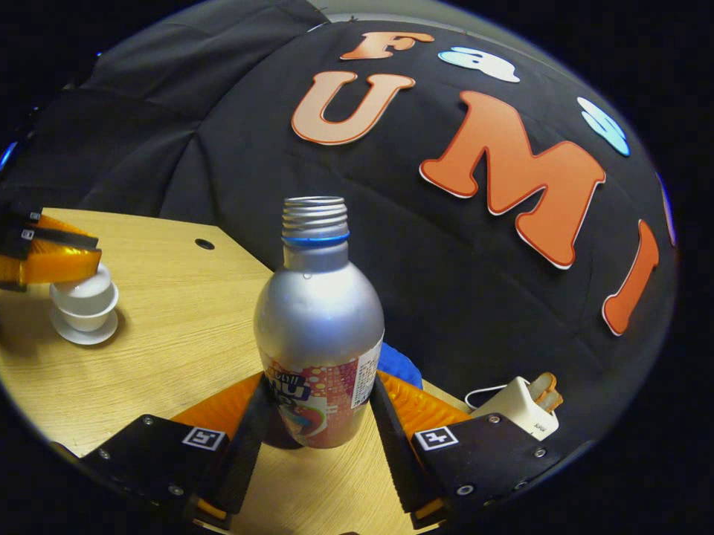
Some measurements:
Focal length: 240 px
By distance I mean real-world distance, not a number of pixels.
The distance from the spot at pixel x=230, y=354 to the spot at pixel x=331, y=187 is 42.7 centimeters.
Taking the spot at pixel x=318, y=361 as the reference, the spot at pixel x=242, y=171 is farther away by 44.4 centimeters.
Between the spot at pixel x=456, y=122 and the spot at pixel x=246, y=286, the distance is 57.6 centimeters.
The distance from the spot at pixel x=506, y=373 to the spot at pixel x=242, y=171 is 84.4 centimeters.
Along the camera's viewing axis, the spot at pixel x=331, y=187 is 50.5 centimeters out.
